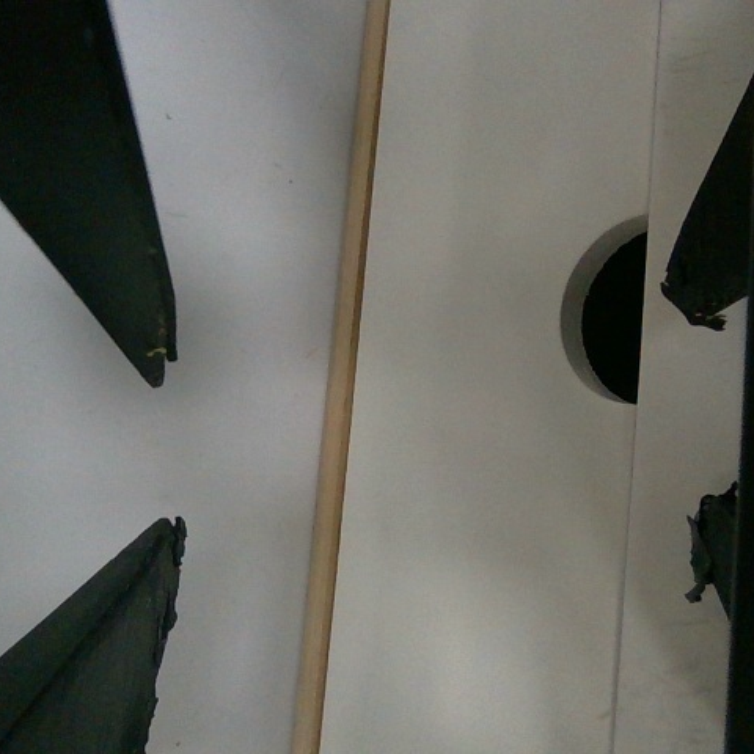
<question>Can you confirm the jaws are lined up with the drawer at <690, 128> to within 5 centimetres? Reply YES or NO.</question>
<answer>NO</answer>
<question>How much approach distance remains between the fingertips and the drawer at <690, 128> (cm)?</question>
<answer>around 4.9 centimetres</answer>
